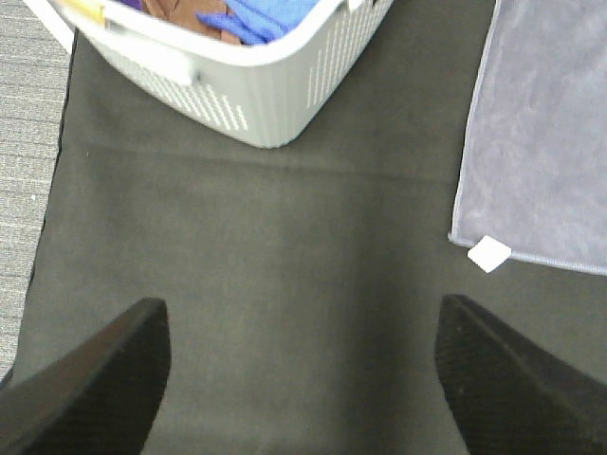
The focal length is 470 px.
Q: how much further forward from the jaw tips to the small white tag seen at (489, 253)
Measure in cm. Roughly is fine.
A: Approx. 29 cm.
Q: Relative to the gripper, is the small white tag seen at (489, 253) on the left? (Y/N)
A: N.
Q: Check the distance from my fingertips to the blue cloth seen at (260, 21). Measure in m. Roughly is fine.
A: Approx. 0.36 m.
